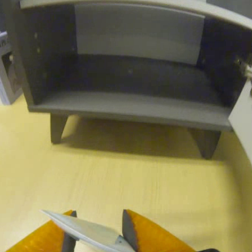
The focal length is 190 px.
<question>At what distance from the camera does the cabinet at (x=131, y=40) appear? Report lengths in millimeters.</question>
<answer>483</answer>
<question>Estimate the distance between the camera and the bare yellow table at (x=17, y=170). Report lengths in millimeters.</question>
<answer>312</answer>
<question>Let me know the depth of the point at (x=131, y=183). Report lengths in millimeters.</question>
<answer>307</answer>
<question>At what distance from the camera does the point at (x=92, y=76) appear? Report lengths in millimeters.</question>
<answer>383</answer>
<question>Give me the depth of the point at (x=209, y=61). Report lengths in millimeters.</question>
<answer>415</answer>
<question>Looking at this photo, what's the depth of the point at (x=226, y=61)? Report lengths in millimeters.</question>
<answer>317</answer>
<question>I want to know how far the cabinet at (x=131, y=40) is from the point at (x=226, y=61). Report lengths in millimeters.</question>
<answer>281</answer>
